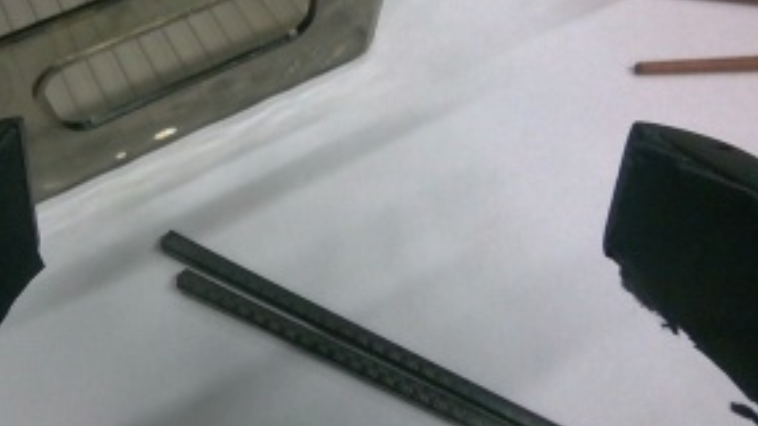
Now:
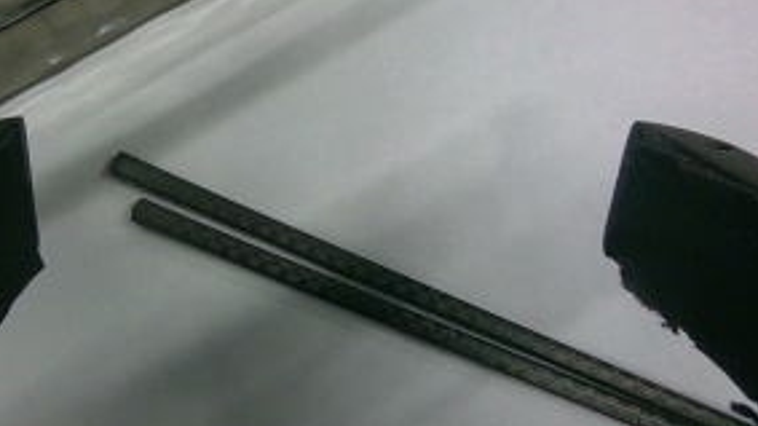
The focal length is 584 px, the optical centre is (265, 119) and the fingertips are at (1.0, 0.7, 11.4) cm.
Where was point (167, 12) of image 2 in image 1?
[212, 124]
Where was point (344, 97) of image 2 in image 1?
[352, 198]
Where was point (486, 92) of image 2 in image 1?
[466, 200]
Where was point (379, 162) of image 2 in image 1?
[379, 250]
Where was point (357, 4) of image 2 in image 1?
[364, 126]
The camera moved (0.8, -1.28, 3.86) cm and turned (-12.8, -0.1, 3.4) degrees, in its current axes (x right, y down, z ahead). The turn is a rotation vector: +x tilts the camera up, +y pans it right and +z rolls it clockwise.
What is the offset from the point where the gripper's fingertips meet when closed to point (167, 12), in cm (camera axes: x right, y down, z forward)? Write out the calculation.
In image 1: (212, 124)
Lens distortion: small
Corrected for the turn = (212, 124) rotated by (12.8, 0.1, -3.4) degrees = (208, -5)
Parallax in x = 208 - 167 = 41 px
Pixels from centre = 208 - 265 = -57 px
Depth = (focal length × move right - pixels from centre × move ahead) / parallax = (584 × 0.8 - (-57) × 3.86) / 41 = (467.2 - (-220.02)) / 41 = 687.22 / 41 = 16.8 cm
Right of the camera = (x - centre x) × depth / focal length = (167 - 265) × 16.8 / 584 = -2.8 cm
Down from the camera = (y - centre y) × depth / focal length = (12 - 119) × 16.8 / 584 = -3.1 cm
Offset = (right, down, depth) - fingertips = (-2.8, -3.1, 16.8) - (1.0, 0.7, 11.4) = (-3.8, -3.8, 5.4) cm
Between the fingers? no
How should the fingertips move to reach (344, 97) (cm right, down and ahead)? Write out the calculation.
In image 1: (352, 198)
Lens distortion: small
Corrected for the turn = (352, 198) rotated by (12.8, 0.1, -3.4) degrees = (353, 62)
Parallax in y = 62 - 97 = -35 px
Pixels from centre = 62 - 119 = -57 px
Depth = (focal length × move down - pixels from centre × move ahead) / parallax = (584 × (-1.28) - (-57) × 3.86) / (-35) = (-747.52 - (-220.02)) / (-35) = -527.5 / (-35) = 15.1 cm
Right of the camera = (x - centre x) × depth / focal length = (344 - 265) × 15.1 / 584 = 2.0 cm
Down from the camera = (y - centre y) × depth / focal length = (97 - 119) × 15.1 / 584 = -0.6 cm
Offset = (right, down, depth) - fingertips = (2.0, -0.6, 15.1) - (1.0, 0.7, 11.4) = (1.0, -1.3, 3.7) cm
Between the fingers? no
